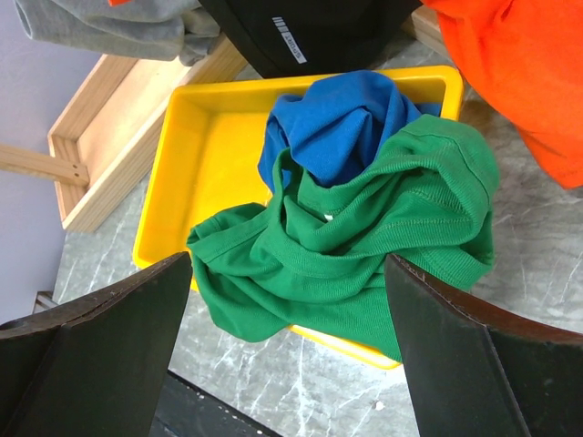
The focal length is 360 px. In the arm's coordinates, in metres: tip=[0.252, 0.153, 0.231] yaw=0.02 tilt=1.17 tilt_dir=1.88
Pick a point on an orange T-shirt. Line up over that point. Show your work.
Orange T-shirt: pixel (516, 49)
Going straight down, the gripper lands at: (430, 278)
Offset right in the image ~ 0.090 m
Offset up in the image ~ 0.162 m
Image right, in the arm's axes = (cos(yaw), sin(yaw)) = (cos(0.02), sin(0.02)) = (1.000, 0.020)
Image up, in the arm's axes = (-sin(yaw), cos(yaw)) = (-0.020, 1.000)
Move = offset right * image right + offset up * image up = 0.090 * (1.000, 0.020) + 0.162 * (-0.020, 1.000) = (0.087, 0.164) m
Goal = tip + move = (0.252, 0.153) + (0.087, 0.164) = (0.339, 0.317) m
Distance to move = sqrt(0.087**2 + 0.164**2) = 0.186 m
Already lined up (within 0.02 m)? 0.186 >= 0.02, so no
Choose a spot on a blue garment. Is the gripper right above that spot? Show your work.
Blue garment: pixel (334, 127)
Going straight down, the gripper lands at: (430, 278)
Offset right in the image ~ -0.048 m
Offset up in the image ~ 0.125 m
Image right, in the arm's axes = (cos(yaw), sin(yaw)) = (cos(0.02), sin(0.02)) = (1.000, 0.020)
Image up, in the arm's axes = (-sin(yaw), cos(yaw)) = (-0.020, 1.000)
Move = offset right * image right + offset up * image up = -0.048 * (1.000, 0.020) + 0.125 * (-0.020, 1.000) = (-0.051, 0.124) m
Goal = tip + move = (0.252, 0.153) + (-0.051, 0.124) = (0.201, 0.277) m
Distance to move = sqrt((-0.051)**2 + 0.124**2) = 0.134 m
Lined up (within 0.02 m)? 0.134 >= 0.02, so no
